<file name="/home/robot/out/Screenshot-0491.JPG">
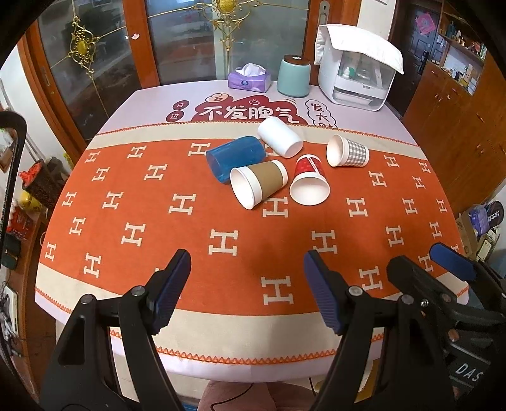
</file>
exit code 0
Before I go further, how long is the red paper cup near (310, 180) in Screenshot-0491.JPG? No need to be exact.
95 mm
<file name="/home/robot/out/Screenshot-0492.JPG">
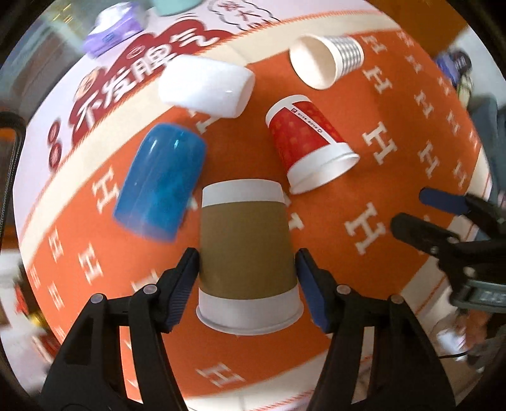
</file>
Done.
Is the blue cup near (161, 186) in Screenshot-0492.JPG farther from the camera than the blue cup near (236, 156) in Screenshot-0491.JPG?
no
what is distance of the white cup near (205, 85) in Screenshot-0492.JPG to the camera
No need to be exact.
169 mm
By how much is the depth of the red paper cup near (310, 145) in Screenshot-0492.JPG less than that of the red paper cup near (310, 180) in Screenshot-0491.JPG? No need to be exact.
180 mm
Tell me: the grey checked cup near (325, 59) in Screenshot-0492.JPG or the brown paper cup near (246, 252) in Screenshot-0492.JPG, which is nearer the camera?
the brown paper cup
